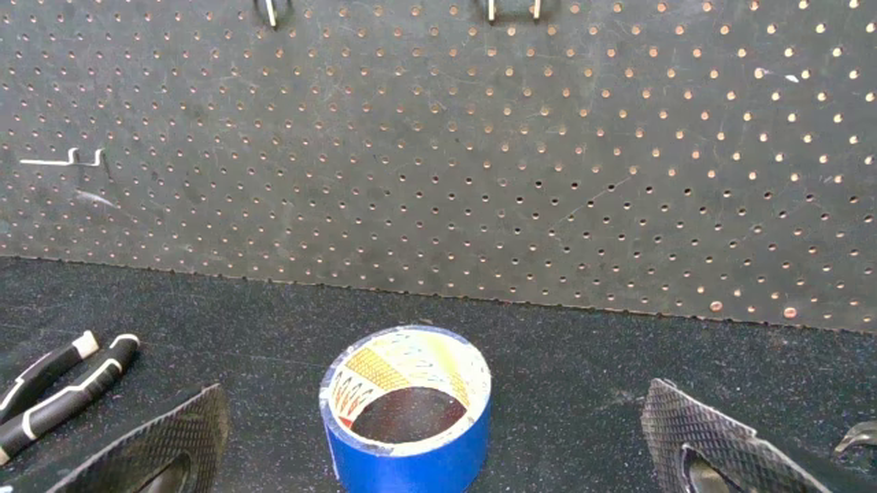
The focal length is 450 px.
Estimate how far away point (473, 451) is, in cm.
22.4
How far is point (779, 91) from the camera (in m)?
0.275
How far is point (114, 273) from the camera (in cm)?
43.1
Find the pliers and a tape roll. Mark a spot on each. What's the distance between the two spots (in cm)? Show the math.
Pliers: at (29, 418), depth ~ 27.5 cm
Tape roll: at (406, 382), depth ~ 28.6 cm
Difference across the image ~ 23.3 cm
Depth difference = 28.6 - 27.5 = 1.1 cm
Distance = sqrt(difference across the image**2 + depth difference**2) = sqrt(23.3**2 + 1.1**2) = 23.3 cm
